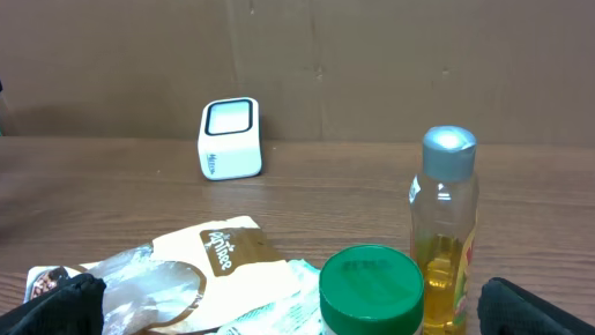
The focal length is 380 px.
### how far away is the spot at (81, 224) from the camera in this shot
about 48.9 cm

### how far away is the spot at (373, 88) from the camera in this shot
about 59.0 cm

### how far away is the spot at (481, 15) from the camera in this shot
about 50.0 cm

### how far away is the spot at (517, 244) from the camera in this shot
about 37.3 cm

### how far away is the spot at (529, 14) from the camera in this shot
about 48.4 cm

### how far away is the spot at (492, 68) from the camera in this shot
about 52.7 cm

